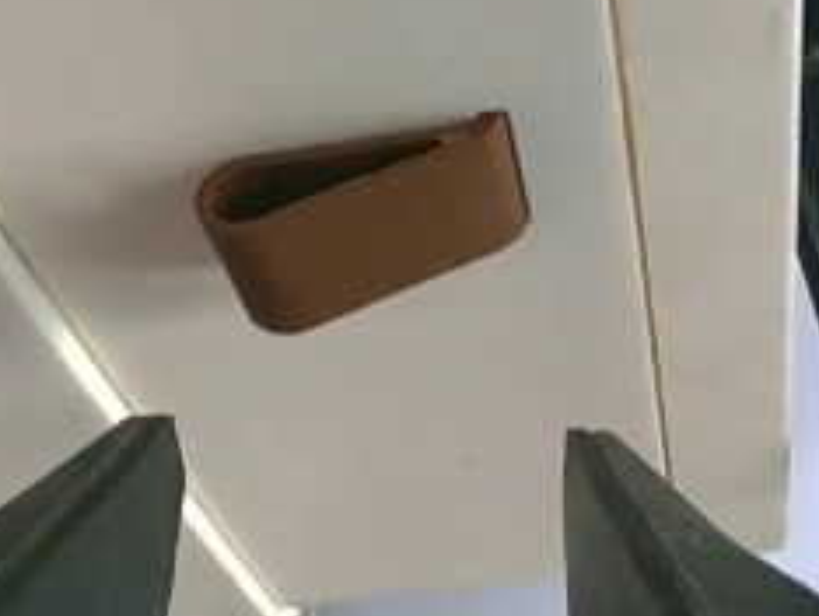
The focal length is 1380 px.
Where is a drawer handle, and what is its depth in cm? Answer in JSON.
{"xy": [358, 218], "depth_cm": 15.5}
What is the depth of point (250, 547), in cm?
23.9
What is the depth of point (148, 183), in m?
0.160
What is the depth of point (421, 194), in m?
0.156
